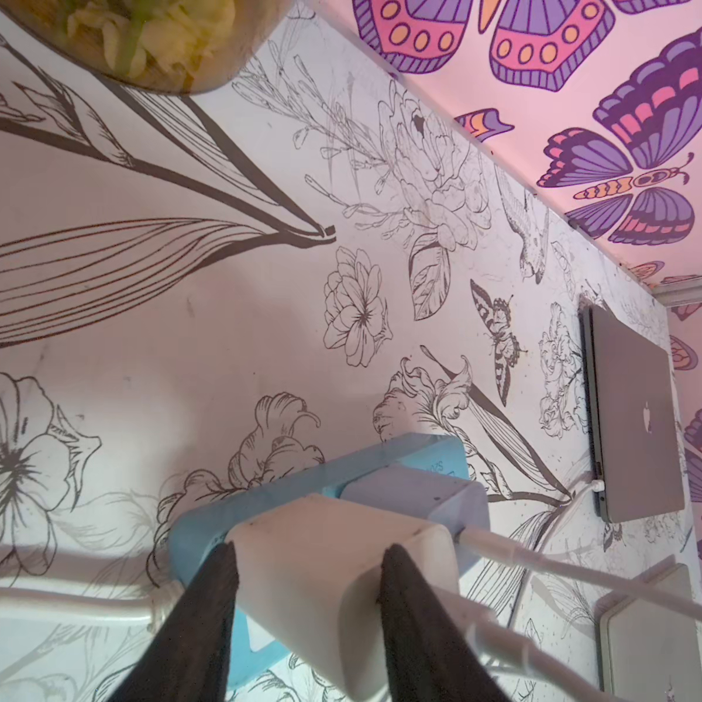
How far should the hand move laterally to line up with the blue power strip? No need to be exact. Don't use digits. Six centimetres right
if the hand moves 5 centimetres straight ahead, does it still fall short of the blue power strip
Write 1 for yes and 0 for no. 1
